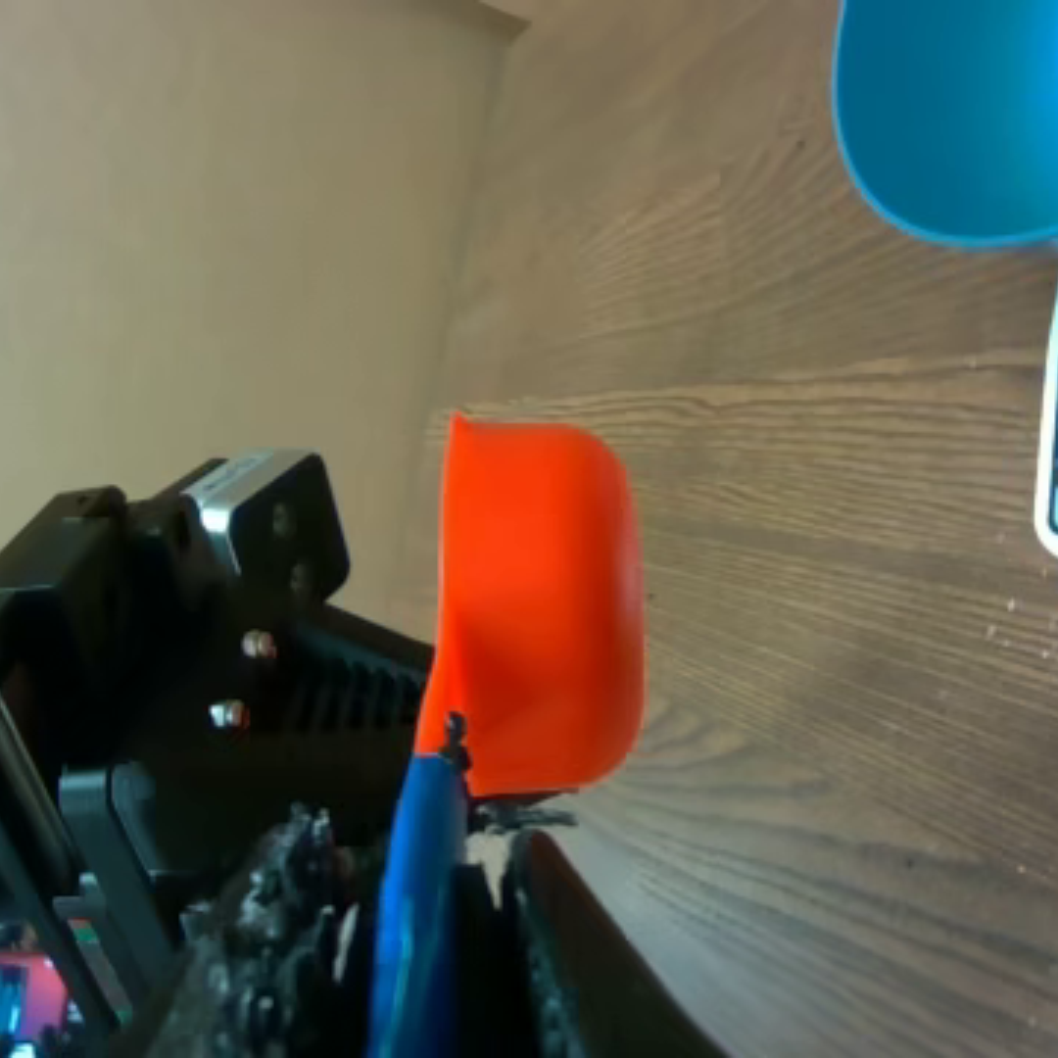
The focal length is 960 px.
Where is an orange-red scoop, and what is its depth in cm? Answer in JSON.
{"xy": [539, 671], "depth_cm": 14.5}
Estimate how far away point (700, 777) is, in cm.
43.3
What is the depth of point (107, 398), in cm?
87.2
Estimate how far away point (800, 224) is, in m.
0.443
